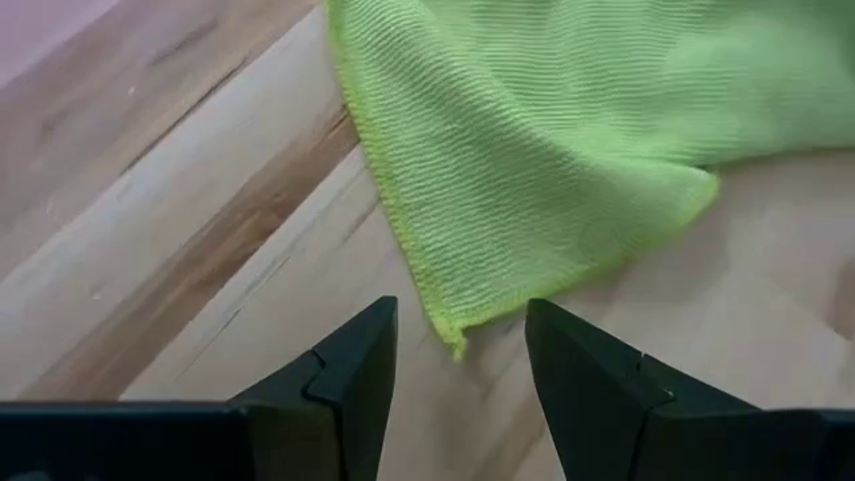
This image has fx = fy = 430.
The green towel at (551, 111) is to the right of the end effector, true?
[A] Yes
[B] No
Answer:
A
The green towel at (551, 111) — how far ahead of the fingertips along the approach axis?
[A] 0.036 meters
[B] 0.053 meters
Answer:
B
